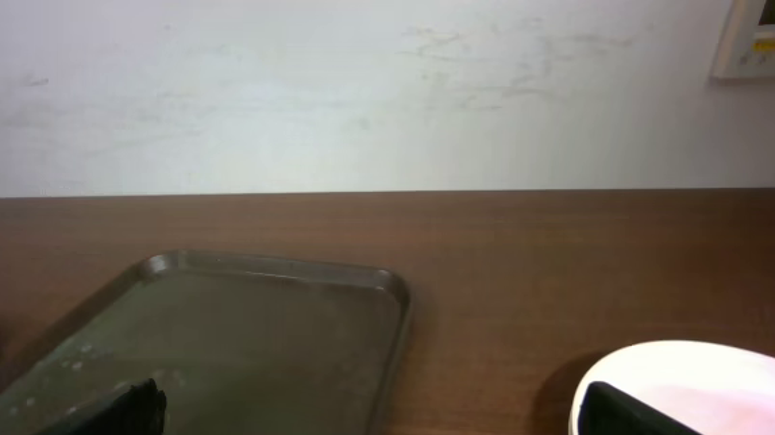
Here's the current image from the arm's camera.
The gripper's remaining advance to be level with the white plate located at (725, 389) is 14.9 centimeters.
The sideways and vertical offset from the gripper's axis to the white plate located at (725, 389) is 23.3 centimeters right and 13.6 centimeters down.
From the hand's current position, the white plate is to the right.
